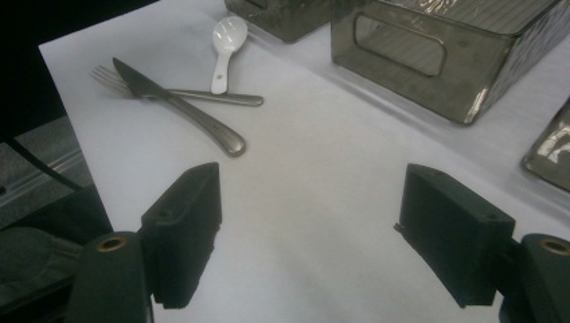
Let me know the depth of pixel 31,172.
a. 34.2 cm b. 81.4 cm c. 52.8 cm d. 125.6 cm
d

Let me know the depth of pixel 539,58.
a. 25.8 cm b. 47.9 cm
a

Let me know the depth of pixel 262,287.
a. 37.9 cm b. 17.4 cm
b

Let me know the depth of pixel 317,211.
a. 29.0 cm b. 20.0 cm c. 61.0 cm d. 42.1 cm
b

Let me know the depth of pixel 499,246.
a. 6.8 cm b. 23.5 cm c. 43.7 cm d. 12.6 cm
a

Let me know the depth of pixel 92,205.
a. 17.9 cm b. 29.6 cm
b

